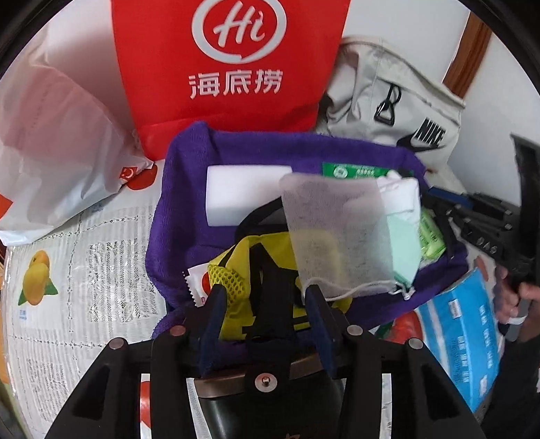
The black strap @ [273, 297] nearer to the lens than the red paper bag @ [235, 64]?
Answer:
Yes
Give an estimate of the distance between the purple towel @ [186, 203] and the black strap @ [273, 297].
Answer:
It's about 4.4 inches.
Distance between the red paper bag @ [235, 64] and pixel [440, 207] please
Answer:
roughly 9.9 inches
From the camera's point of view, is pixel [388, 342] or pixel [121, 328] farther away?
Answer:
My answer is pixel [121, 328].
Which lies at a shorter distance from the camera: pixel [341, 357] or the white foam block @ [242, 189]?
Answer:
Pixel [341, 357], it seems.
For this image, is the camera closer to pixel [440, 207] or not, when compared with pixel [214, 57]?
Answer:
No
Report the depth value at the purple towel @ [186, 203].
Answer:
Somewhere near 7.0 inches.
